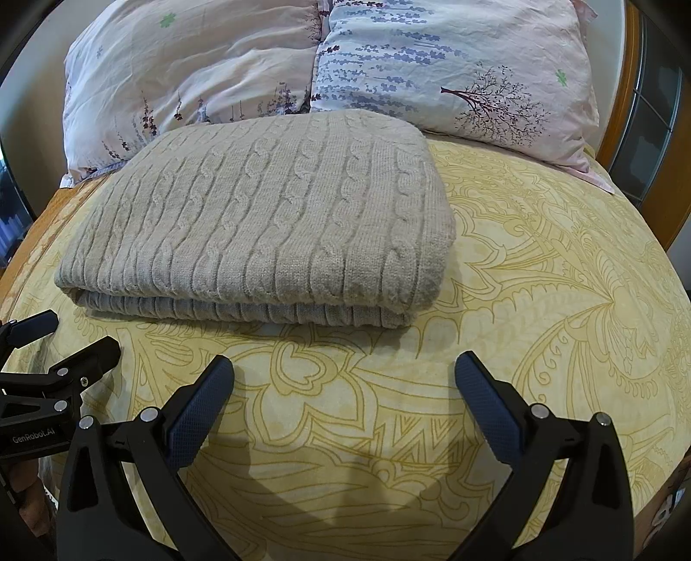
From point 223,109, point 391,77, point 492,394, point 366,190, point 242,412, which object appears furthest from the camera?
point 223,109

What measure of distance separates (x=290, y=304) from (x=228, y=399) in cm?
5.2

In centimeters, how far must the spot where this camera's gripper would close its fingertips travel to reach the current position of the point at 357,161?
10.4

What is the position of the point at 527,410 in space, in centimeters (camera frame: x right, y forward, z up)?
(5.7, 6.2, -4.1)

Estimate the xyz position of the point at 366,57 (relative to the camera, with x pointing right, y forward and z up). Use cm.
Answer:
(2.4, 21.7, 24.9)

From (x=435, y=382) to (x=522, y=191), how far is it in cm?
21.4

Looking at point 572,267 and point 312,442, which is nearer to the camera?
point 312,442

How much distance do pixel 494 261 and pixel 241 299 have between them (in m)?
0.147

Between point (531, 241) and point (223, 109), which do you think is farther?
point (223, 109)

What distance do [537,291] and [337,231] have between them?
0.132 meters

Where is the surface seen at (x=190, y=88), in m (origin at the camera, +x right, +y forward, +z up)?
(-0.203, 0.235, 0.252)

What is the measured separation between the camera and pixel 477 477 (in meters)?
0.078

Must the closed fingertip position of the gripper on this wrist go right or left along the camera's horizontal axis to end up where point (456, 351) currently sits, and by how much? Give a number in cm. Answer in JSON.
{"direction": "right", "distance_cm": 5.2}

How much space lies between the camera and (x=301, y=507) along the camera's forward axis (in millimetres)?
74

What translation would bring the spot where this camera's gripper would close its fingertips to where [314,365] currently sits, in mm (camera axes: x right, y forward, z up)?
(-15, -15, -1)

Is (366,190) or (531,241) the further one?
(531,241)

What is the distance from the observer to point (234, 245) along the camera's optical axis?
0.105 m

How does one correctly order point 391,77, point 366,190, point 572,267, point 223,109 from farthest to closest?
point 223,109 > point 391,77 > point 572,267 > point 366,190

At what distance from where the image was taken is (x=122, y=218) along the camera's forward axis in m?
0.117

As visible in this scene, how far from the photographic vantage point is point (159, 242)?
0.108 metres

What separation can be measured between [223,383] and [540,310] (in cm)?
17.0

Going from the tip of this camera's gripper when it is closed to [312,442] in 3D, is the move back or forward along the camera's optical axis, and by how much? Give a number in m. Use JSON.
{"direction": "back", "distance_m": 0.037}

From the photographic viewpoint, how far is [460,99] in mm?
223

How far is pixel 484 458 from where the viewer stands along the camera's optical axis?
0.272 ft

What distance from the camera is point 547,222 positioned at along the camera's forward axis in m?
0.180

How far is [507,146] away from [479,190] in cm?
13.8

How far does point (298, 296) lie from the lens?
0.314 ft
